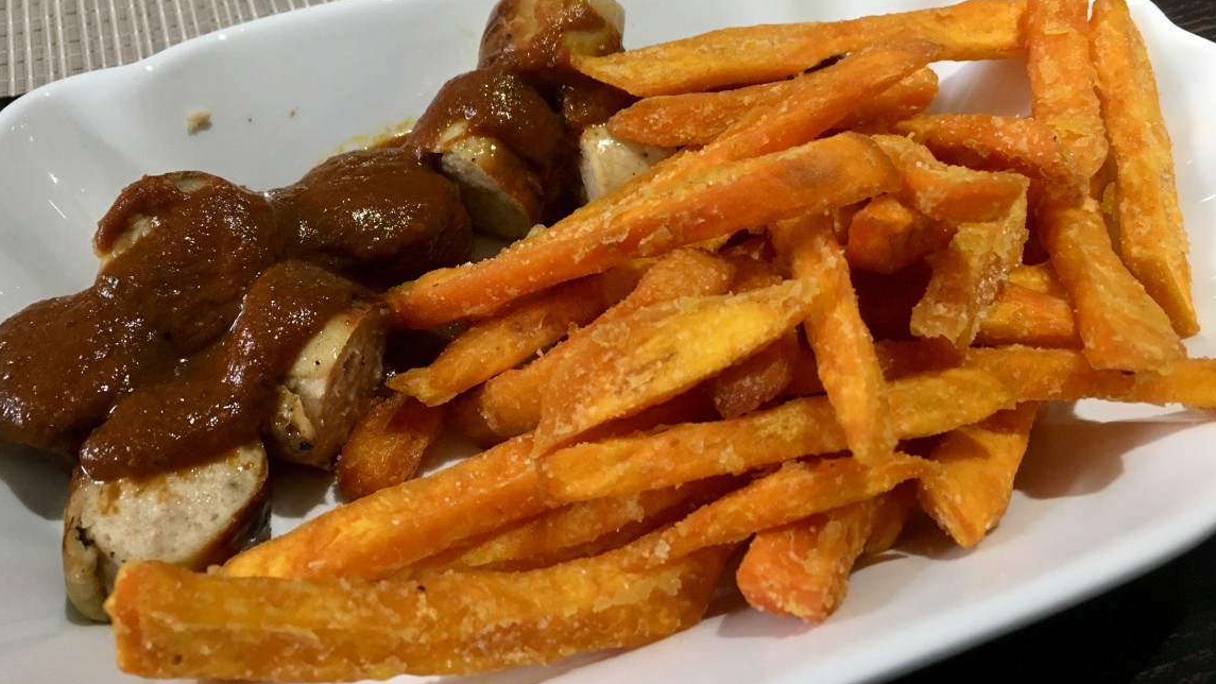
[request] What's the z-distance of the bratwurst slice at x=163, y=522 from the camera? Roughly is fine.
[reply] 17 centimeters
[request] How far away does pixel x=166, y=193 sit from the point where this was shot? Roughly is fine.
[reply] 20 centimeters
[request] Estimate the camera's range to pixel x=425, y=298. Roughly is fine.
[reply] 20 centimeters
